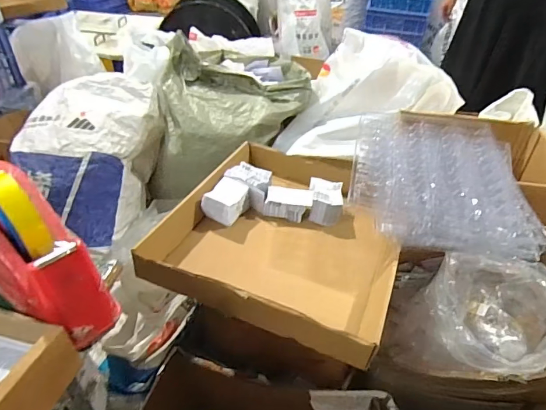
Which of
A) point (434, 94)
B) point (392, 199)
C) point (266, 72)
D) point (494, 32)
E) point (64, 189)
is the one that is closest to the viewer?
point (392, 199)

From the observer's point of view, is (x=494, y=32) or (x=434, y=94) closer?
(x=434, y=94)

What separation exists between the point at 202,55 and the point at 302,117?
49.2 cm

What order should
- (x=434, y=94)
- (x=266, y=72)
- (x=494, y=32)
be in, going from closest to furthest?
(x=434, y=94) → (x=266, y=72) → (x=494, y=32)

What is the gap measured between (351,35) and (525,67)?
1.054 m

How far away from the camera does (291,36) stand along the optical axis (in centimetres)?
252.6

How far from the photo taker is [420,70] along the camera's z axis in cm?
115.4

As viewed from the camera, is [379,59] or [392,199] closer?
[392,199]

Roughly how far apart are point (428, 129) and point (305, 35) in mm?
1864

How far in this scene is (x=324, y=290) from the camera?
62.8 centimetres

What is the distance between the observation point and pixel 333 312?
594 mm

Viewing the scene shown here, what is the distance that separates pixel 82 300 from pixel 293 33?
8.053 ft

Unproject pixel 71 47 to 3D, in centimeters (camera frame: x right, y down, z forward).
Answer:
(-71.2, -56.0, 144.5)

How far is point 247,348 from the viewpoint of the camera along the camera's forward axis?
2.670 feet

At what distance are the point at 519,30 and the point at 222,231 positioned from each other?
5.642 feet

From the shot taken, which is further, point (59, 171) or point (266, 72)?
point (266, 72)

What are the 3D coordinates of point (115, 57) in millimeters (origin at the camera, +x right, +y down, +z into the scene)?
(-720, -679, 1862)

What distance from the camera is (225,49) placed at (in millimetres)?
1483

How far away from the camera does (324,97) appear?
1275mm

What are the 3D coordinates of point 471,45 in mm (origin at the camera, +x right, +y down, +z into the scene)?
(911, -731, 1788)

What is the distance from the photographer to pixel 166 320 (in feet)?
2.561

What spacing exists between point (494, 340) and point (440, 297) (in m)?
0.097

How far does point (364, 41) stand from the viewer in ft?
3.855
